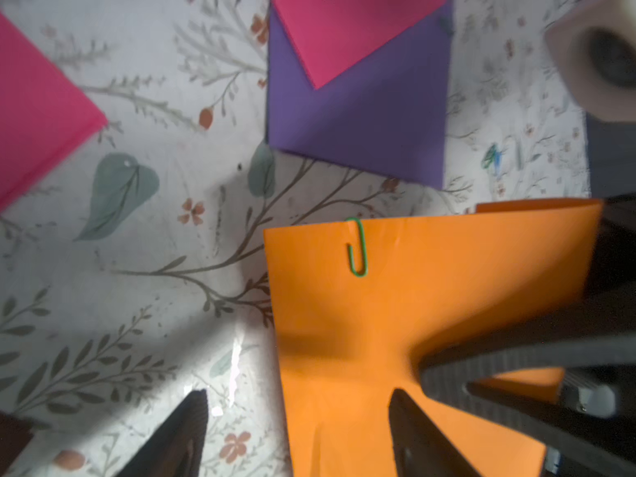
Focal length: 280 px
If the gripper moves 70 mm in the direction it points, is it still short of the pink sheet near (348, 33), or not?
Yes
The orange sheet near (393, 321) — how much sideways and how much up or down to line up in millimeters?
36 to the right, then 19 up
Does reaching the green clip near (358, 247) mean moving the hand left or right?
right
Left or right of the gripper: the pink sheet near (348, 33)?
right
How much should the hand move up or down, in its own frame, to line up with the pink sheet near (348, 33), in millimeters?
118 up
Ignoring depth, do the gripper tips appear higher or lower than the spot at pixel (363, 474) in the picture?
Higher
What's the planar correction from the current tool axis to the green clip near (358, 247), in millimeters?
22 to the right, then 44 up
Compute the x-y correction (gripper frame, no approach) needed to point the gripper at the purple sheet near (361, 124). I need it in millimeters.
39 to the right, then 74 up
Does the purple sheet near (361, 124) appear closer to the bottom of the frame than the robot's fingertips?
No
